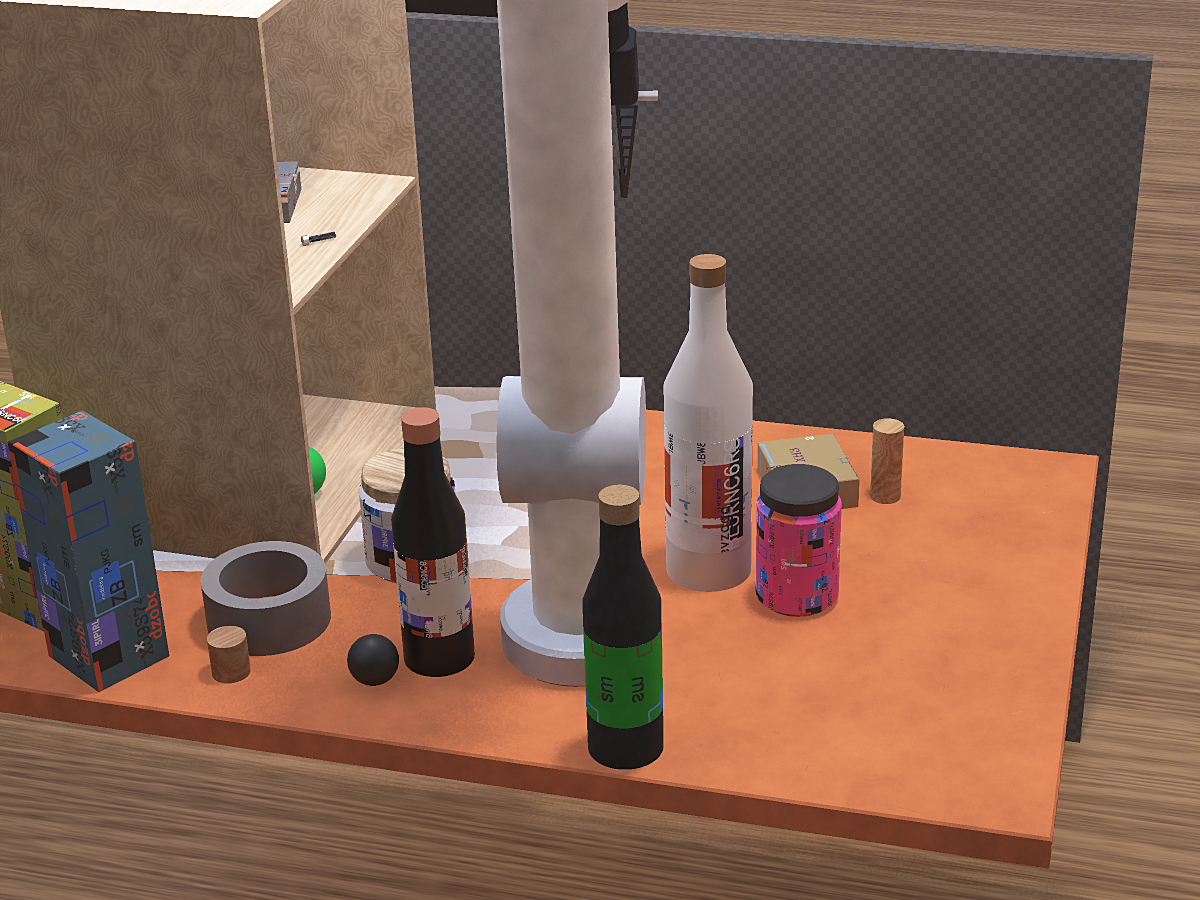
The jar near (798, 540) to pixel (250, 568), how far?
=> 0.48 m
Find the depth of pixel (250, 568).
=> 1.83 m
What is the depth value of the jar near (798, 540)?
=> 1.76 m
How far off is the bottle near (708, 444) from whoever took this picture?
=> 1.77 m
